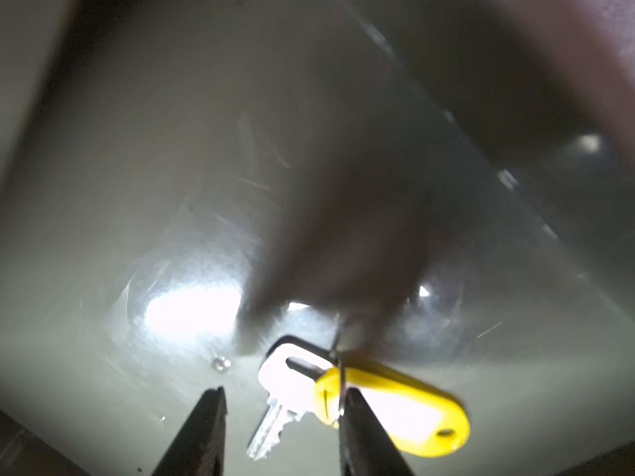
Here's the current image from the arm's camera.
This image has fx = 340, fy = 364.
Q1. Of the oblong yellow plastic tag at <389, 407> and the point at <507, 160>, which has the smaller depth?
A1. the point at <507, 160>

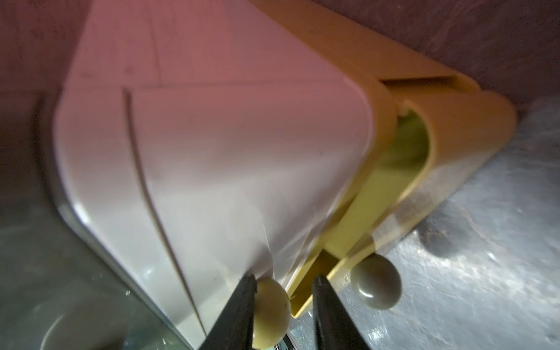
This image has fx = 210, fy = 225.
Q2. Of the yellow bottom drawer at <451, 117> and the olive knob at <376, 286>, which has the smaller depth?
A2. the yellow bottom drawer

